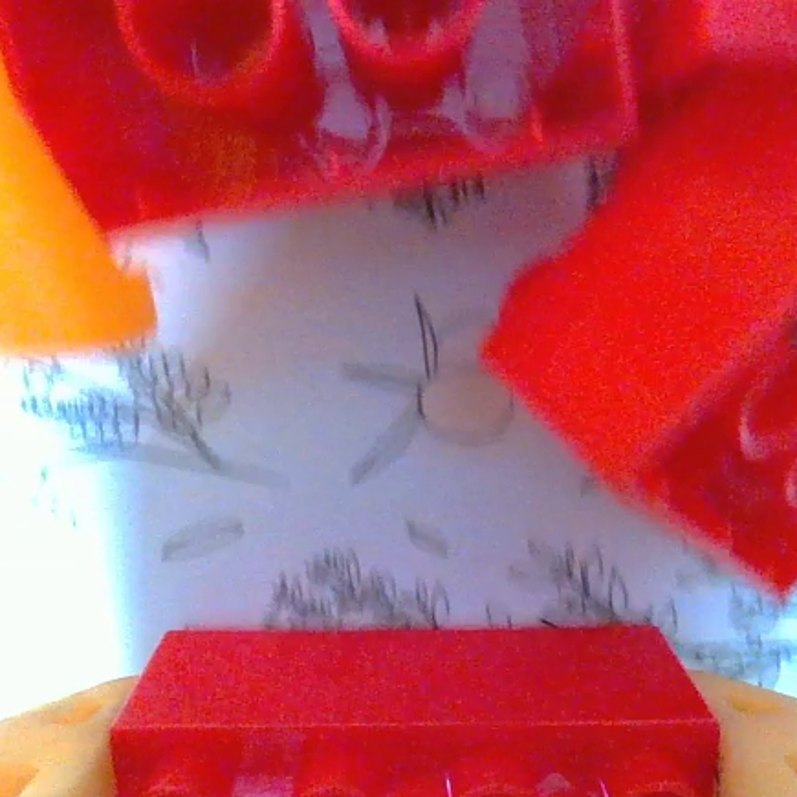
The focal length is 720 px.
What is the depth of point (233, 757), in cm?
7.4
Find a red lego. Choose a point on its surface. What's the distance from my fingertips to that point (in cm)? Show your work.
Where the fingertips would meet: at (410, 711), depth ≈ 9.3 cm
Red lego: at (435, 755), depth ≈ 7.4 cm
Ahead = object depth - fingertip depth = 7.4 - 9.3 = -1.9 cm
Right of the fingertips ≈ 0.2 cm
Down from the fingertips ≈ -0.3 cm
Distance = sqrt(ahead^2 + right^2 + down^2) = sqrt((-1.9)^2 + 0.2^2 + (-0.3)^2) = 1.9 cm
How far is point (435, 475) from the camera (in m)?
0.088
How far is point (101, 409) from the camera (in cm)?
8.6
